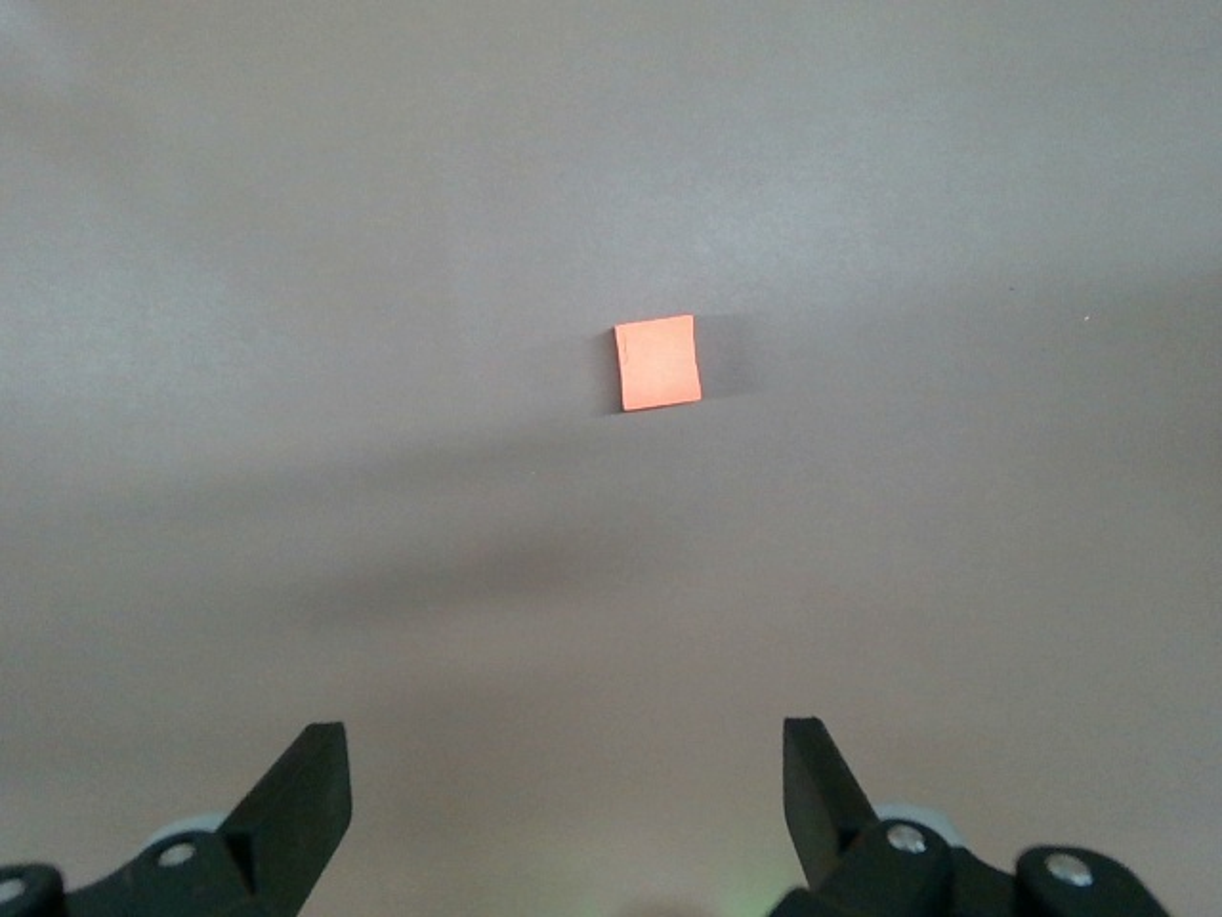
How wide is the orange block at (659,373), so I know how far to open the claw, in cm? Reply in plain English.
The breadth of the orange block at (659,373) is about 6cm.
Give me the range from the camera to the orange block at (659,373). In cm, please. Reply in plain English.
The orange block at (659,373) sits 56cm from the camera.
